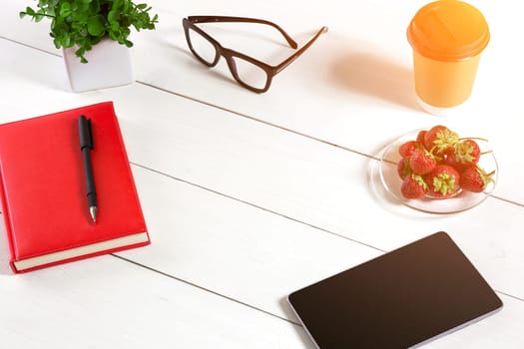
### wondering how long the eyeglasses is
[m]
0.14 m

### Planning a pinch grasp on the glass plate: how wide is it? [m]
0.13 m

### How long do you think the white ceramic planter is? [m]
0.08 m

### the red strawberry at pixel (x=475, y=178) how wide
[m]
0.03 m

